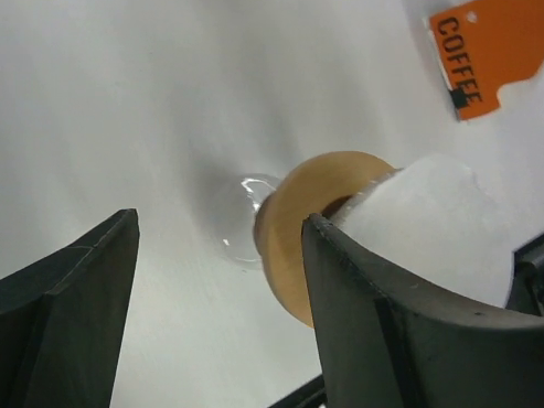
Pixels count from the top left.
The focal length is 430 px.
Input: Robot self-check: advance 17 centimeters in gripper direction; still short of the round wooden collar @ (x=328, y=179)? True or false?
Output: false
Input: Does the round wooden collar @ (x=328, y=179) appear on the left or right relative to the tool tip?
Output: right
